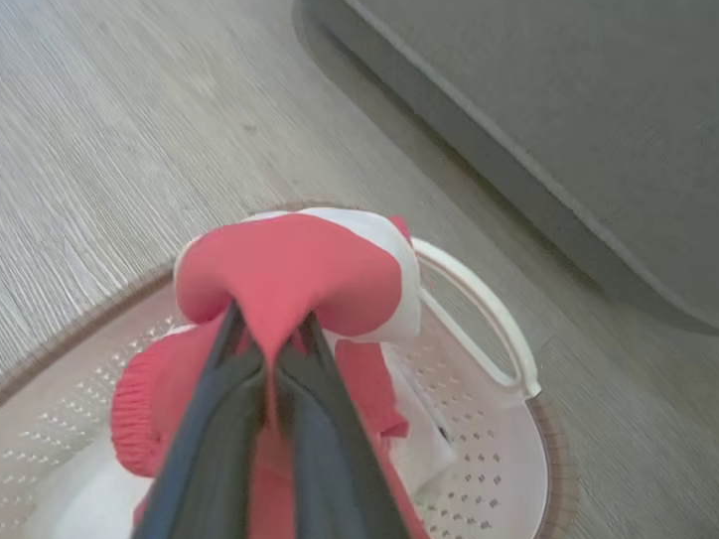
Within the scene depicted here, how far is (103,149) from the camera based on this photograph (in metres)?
0.43

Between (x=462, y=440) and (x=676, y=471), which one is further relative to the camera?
(x=676, y=471)

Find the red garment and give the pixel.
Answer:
(297, 264)

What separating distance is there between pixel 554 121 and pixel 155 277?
11.07 inches

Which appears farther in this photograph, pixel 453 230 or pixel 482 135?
pixel 453 230

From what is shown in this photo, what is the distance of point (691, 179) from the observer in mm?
311

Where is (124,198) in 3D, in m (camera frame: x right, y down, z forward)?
(-0.217, -0.066, 0.418)

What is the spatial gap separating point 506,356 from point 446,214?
226 mm

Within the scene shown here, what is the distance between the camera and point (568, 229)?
408 mm

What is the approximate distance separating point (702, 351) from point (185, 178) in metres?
0.53

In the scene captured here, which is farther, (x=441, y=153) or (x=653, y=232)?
(x=441, y=153)

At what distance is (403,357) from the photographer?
352 mm

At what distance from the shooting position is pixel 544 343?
0.48m

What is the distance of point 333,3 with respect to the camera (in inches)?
16.75

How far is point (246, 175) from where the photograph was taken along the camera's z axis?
0.46 m

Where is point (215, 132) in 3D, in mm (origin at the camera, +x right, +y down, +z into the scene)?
(-146, -139, 466)

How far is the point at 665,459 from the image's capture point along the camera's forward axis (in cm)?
47.3

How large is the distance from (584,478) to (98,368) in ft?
1.31
